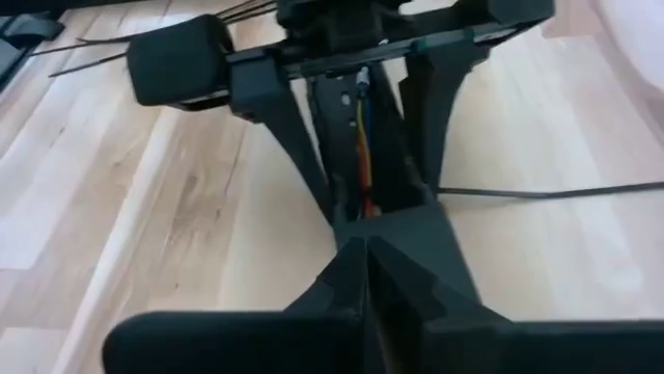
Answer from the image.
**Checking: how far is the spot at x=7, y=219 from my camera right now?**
The spot at x=7, y=219 sits about 24.7 cm away.

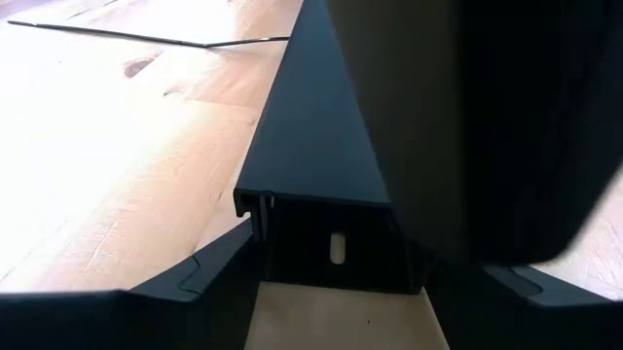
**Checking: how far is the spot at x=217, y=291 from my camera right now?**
The spot at x=217, y=291 sits about 6.3 cm away.

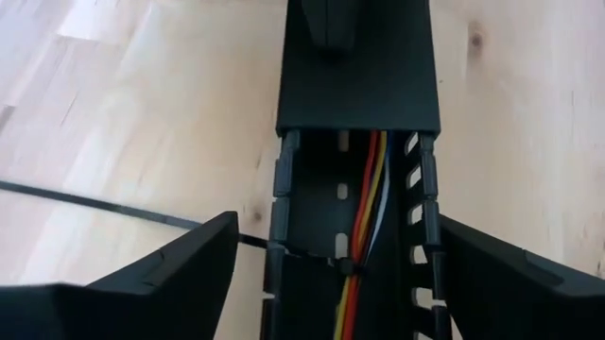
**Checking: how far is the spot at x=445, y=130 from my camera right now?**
The spot at x=445, y=130 sits about 14.5 cm away.

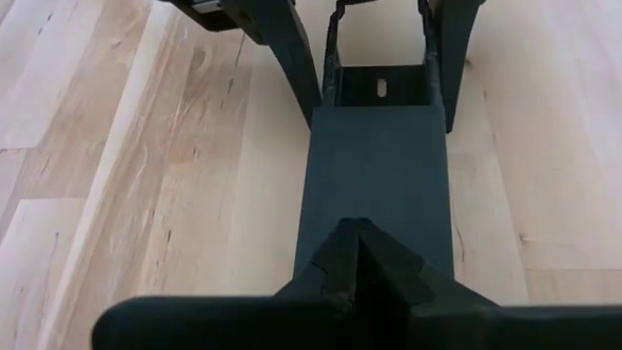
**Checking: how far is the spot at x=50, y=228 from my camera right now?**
The spot at x=50, y=228 sits about 18.8 cm away.

